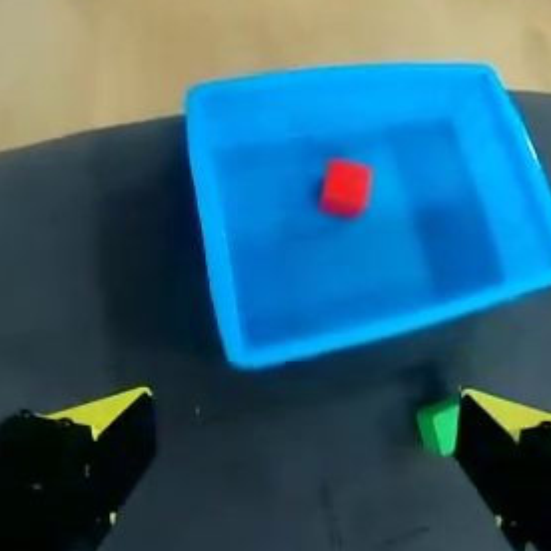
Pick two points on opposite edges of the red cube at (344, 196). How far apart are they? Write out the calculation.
Real size ~ 3.8 cm
Endpoints: (341, 216), (351, 161)
Apparent size = sqrt((351 - 341)**2 + (216 - 161)**2) = 56 px
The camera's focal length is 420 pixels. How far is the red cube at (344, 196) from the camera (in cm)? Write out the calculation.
Depth = focal length * real size / apparent size = 420 * 3.8 / 56 = 28.5 cm
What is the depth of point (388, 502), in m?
0.250
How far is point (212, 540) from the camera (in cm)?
22.7
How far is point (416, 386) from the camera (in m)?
0.276
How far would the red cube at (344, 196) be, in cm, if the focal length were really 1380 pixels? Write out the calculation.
Depth = focal length * real size / apparent size = 1380 * 3.8 / 56 = 93.6 cm
